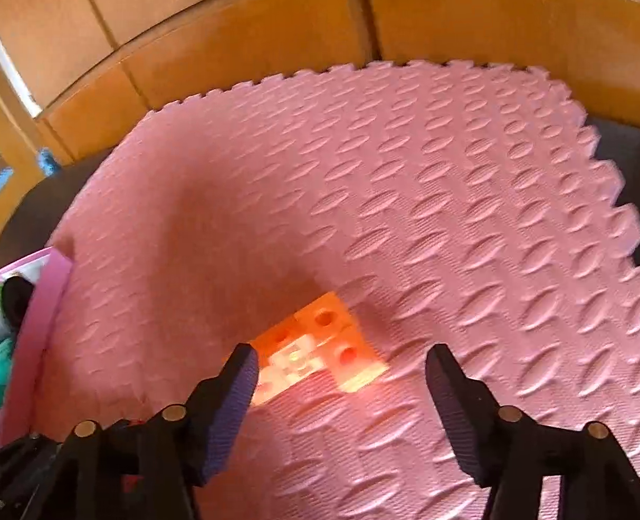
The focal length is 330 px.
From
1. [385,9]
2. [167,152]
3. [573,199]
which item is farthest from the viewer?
[167,152]

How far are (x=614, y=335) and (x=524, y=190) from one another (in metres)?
0.105

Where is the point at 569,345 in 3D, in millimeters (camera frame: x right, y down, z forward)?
(115, 40, 115)

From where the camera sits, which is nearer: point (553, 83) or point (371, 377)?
point (371, 377)

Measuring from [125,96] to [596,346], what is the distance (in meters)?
0.665

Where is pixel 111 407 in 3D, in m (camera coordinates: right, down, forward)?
(-0.135, 0.092, 0.160)

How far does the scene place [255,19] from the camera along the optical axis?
1.003ft

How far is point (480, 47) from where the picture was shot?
0.872 ft

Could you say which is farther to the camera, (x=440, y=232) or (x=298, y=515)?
(x=440, y=232)

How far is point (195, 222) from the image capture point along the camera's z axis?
233 mm

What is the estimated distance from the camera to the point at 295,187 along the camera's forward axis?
224 mm

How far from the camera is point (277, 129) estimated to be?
0.278 meters

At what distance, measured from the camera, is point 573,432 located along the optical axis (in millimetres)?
60

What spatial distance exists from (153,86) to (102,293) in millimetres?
370

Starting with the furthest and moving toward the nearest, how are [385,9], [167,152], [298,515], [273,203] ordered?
[167,152] → [385,9] → [273,203] → [298,515]

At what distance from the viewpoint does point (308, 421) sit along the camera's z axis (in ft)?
0.437

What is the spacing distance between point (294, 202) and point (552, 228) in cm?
16.4

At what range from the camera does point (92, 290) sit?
0.228 meters

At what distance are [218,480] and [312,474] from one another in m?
0.048

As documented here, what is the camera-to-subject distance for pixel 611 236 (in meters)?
0.136

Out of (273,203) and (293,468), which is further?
(273,203)

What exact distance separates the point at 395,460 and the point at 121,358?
0.579ft

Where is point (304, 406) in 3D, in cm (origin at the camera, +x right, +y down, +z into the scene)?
(-0.8, 6.7, 13.8)
